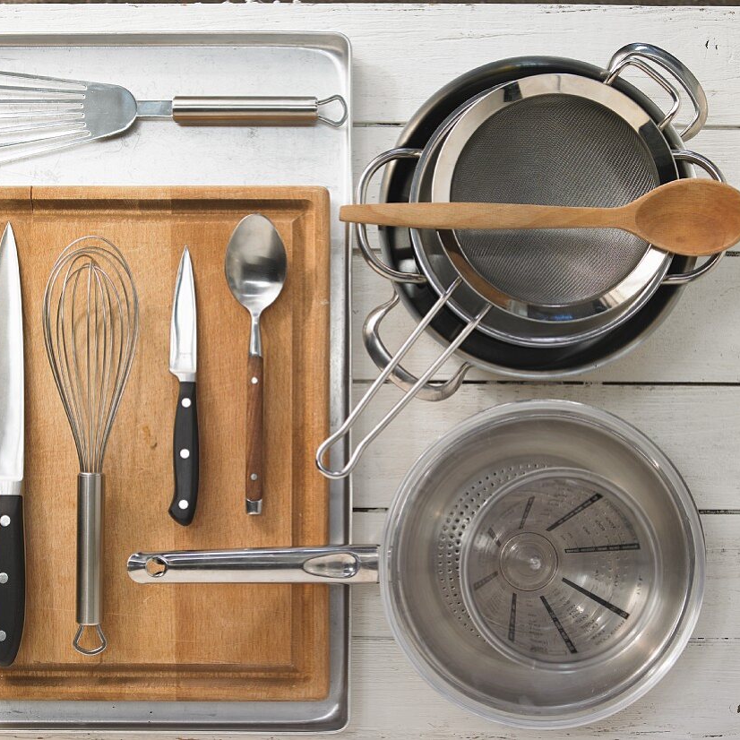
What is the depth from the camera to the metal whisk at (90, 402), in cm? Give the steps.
Edges: (90, 235), (90, 656)
Actual span parallel to the image plane ≈ 31.0 cm
Apparent span = 656 − 235 = 421 px
Focal length ≈ 730 px
Distance = focal length × actual span / apparent span = 730 × 31.0 / 421 = 53.8 cm
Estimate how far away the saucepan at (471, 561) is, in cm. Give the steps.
Edges: (145, 553), (592, 724)
Actual span parallel to the image plane ≈ 32.7 cm
Apparent span = √((592 − 145)² + (724 − 553)²) = 479 px
Distance = focal length × actual span / apparent span = 730 × 32.7 / 479 = 49.8 cm
